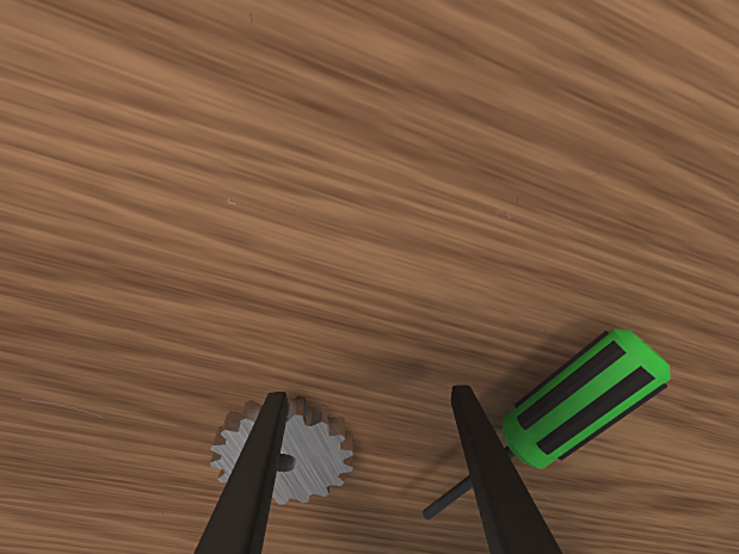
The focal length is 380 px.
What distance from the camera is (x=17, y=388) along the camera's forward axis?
0.426 ft

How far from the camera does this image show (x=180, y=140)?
0.311 ft

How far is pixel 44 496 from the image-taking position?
158 mm

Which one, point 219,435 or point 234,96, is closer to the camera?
point 234,96

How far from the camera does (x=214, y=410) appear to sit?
14.0 centimetres

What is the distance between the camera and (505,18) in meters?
0.086

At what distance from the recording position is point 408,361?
0.134 meters

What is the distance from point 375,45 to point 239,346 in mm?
96

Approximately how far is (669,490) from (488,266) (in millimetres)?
162

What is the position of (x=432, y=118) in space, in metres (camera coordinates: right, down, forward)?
(0.016, -0.040, 0.096)

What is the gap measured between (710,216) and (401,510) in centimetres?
16.6

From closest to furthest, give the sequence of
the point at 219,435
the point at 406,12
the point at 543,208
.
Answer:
the point at 406,12 → the point at 543,208 → the point at 219,435

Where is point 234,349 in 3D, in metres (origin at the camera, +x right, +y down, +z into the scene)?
(-0.045, 0.024, 0.127)

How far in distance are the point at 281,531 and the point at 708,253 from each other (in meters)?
0.205

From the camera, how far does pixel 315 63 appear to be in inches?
3.49

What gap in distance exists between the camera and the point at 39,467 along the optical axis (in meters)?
0.150

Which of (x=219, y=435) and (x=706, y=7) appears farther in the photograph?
(x=219, y=435)
